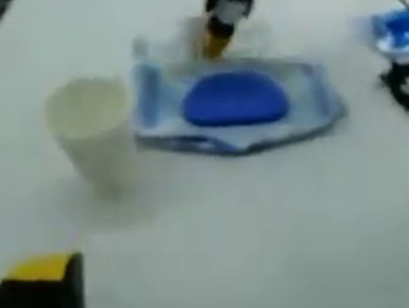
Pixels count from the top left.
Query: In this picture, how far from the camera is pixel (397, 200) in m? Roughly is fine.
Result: 0.24
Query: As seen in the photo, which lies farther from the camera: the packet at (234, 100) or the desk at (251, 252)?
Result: packet
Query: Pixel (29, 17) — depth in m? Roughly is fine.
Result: 0.53
